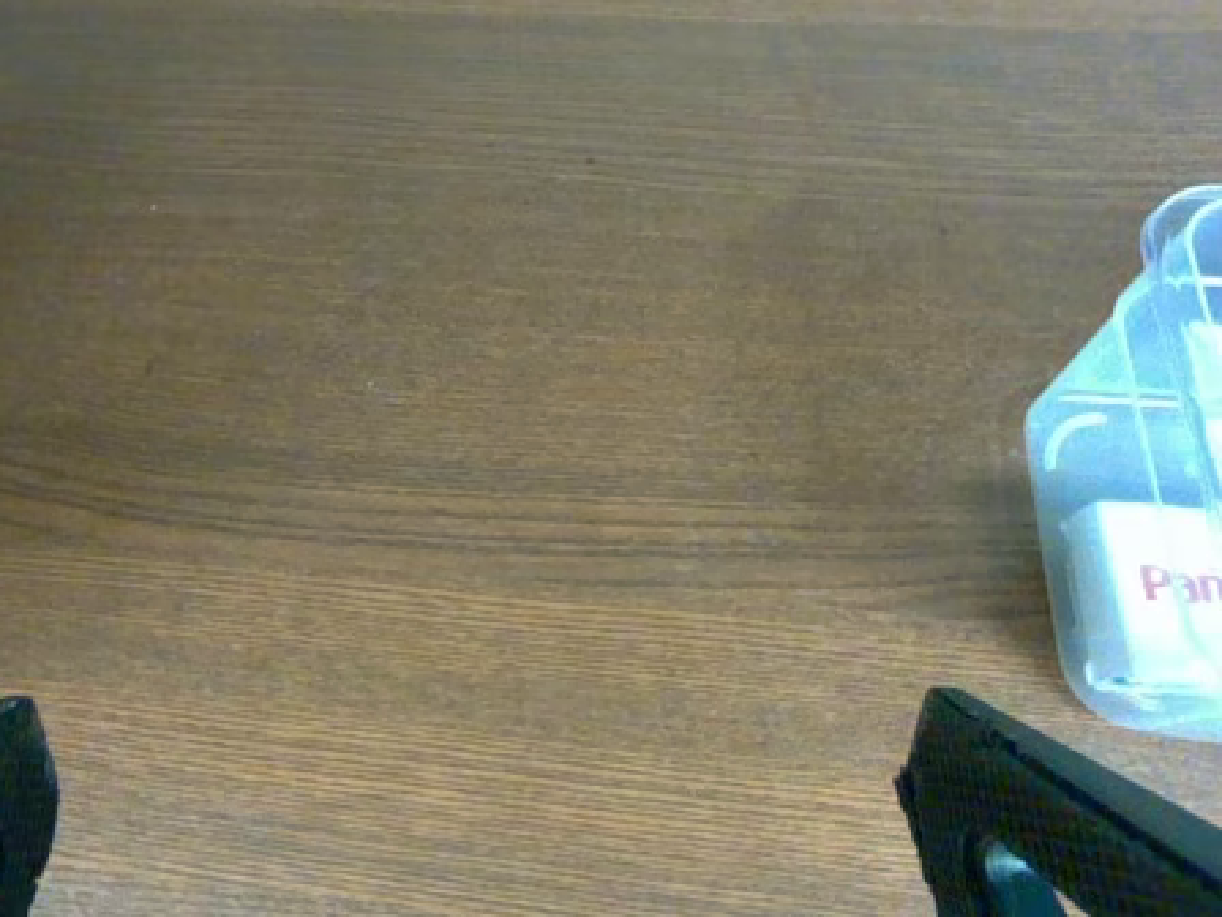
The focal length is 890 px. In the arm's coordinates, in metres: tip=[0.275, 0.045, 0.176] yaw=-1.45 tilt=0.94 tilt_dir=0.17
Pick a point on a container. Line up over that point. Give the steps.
Container: pixel (1190, 427)
Spot straight below the gripper: (526, 839)
Offset right in the image ≈ 0.165 m
Offset up in the image ≈ 0.086 m
Image right, in the arm's axes = (cos(yaw), sin(yaw)) = (cos(-1.45), sin(-1.45)) = (0.121, -0.993)
Image up, in the arm's axes = (-sin(yaw), cos(yaw)) = (0.993, 0.121)
Move = offset right × image right + offset up × image up = 0.165 × (0.121, -0.993) + 0.086 × (0.993, 0.121) = (0.105, -0.153) m
Goal = tip + move = (0.275, 0.045) + (0.105, -0.153) = (0.380, -0.108) m
Distance to move = √(0.105² + (-0.153)²) = 0.186 m
Lined up to begin with (within 0.02 m)? 0.186 ≥ 0.02, so no
